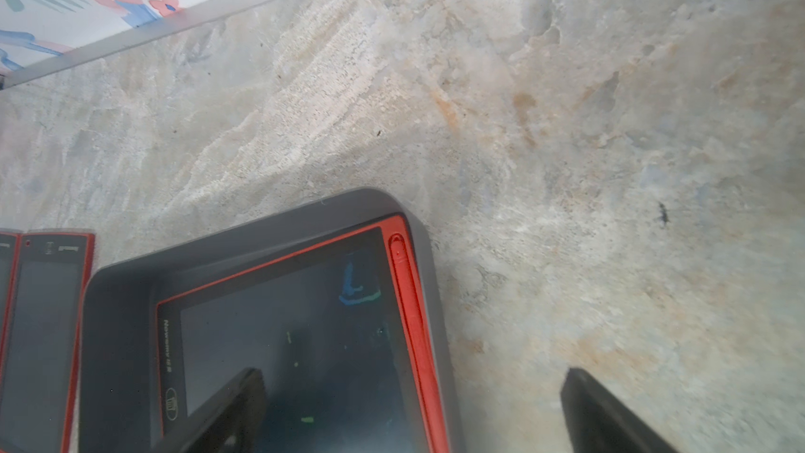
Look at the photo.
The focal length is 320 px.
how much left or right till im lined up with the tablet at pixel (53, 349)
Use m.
Around 0.355m left.
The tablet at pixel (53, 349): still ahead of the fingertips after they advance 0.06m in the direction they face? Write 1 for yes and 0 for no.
1
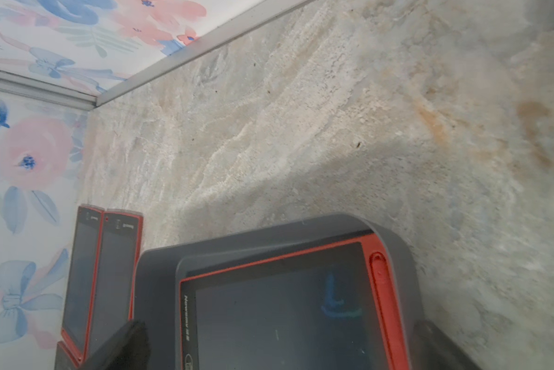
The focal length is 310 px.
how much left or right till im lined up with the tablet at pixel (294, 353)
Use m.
Around 0.007m right.
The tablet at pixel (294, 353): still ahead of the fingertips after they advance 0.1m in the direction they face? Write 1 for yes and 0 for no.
0
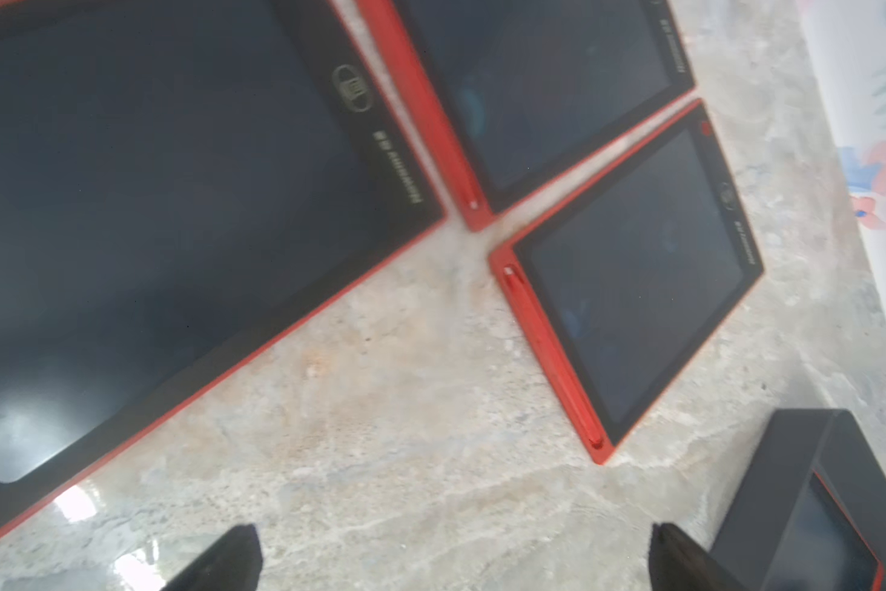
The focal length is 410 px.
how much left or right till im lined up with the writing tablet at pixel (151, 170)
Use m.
Around 0.120m left.
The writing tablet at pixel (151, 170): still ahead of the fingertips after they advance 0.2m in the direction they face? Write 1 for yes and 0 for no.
0
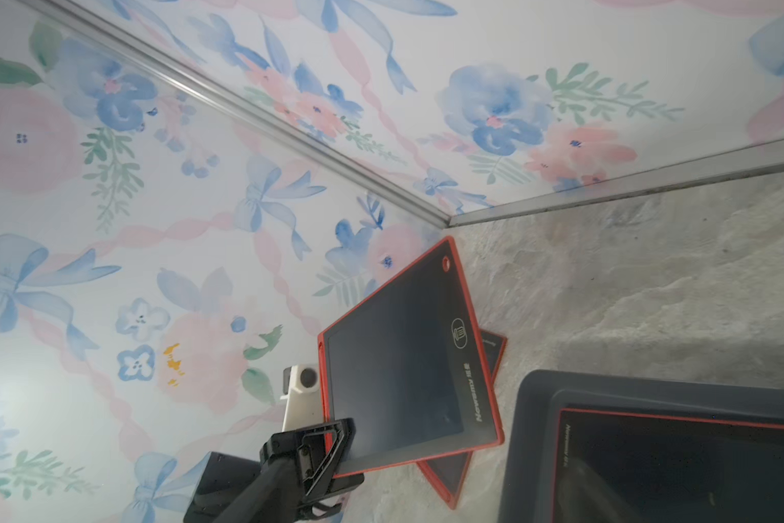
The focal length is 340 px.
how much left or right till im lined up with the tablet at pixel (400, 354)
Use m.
Around 0.030m left.
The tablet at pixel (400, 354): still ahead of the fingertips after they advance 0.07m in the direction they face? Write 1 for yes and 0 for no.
1
